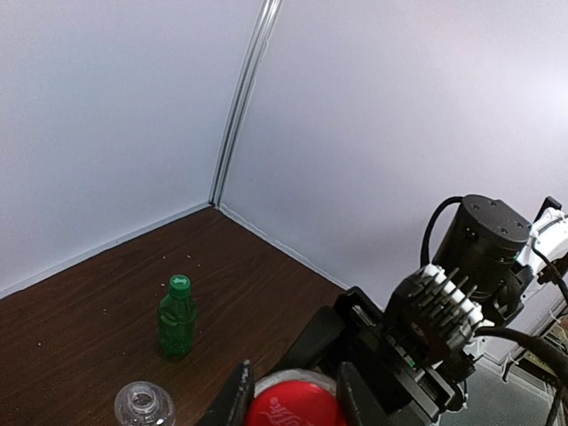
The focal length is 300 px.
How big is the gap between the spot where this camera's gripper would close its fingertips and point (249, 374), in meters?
0.02

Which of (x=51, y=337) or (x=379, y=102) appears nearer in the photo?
(x=51, y=337)

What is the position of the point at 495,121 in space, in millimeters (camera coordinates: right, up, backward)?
(439, 216, -516)

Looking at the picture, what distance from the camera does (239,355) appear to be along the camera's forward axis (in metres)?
0.49

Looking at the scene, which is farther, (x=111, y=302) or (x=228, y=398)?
(x=111, y=302)

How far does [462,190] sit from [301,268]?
0.44 m

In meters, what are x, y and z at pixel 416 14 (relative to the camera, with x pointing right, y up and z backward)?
(0.282, 0.468, -0.523)

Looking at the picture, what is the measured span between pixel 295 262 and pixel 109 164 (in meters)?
0.51

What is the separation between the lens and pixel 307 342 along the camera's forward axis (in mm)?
160

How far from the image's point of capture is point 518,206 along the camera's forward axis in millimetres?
540

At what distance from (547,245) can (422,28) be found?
0.53m

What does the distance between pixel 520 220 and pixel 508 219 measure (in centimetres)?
1.9

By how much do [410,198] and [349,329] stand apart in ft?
1.84

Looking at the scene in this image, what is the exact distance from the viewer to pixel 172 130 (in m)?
0.65

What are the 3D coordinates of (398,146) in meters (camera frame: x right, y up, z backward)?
(0.247, 0.172, -0.644)

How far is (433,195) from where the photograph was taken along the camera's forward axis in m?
0.64

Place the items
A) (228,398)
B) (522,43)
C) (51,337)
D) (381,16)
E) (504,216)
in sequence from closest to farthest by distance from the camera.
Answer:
(228,398), (504,216), (51,337), (522,43), (381,16)

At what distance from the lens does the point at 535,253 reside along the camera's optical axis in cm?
25.8

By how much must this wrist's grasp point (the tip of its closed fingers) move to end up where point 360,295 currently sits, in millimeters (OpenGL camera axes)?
(44, 4, -95)

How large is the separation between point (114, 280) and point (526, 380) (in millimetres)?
1112

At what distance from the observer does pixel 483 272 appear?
164 mm

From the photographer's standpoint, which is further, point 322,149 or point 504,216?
point 322,149

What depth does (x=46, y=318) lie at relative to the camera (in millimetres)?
388

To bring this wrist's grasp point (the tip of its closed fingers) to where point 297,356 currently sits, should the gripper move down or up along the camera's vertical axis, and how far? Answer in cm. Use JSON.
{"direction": "down", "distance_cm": 2.2}

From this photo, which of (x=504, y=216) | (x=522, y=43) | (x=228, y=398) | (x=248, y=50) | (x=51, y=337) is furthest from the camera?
(x=248, y=50)

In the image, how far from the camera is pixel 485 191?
22.47 inches

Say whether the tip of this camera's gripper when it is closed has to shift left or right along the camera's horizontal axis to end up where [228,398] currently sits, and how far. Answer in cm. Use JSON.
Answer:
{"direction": "left", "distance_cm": 1.8}
